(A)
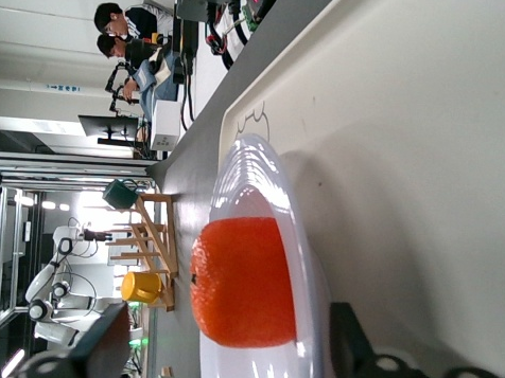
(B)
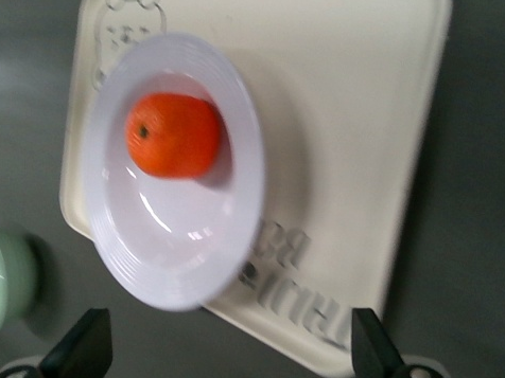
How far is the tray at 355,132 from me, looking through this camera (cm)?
26.6
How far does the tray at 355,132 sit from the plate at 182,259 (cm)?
17.9
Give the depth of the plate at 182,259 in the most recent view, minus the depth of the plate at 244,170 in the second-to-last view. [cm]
11.4
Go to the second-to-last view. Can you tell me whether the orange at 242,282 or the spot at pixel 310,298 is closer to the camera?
spot at pixel 310,298
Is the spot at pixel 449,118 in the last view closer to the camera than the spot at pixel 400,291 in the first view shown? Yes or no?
No
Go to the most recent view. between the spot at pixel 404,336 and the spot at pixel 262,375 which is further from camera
spot at pixel 262,375
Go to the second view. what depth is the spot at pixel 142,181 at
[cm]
39.6
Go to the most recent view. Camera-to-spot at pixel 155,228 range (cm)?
38.7
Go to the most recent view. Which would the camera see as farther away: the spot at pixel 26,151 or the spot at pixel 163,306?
spot at pixel 26,151
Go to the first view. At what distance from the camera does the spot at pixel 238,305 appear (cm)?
18.8
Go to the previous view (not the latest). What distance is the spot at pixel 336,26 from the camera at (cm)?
19.7
